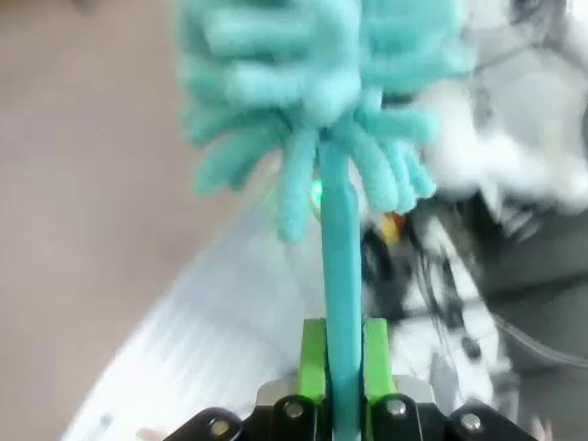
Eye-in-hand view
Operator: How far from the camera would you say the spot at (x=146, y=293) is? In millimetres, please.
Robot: 526
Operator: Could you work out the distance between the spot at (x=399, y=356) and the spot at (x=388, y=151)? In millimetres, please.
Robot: 943
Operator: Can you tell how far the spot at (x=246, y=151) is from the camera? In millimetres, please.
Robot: 112
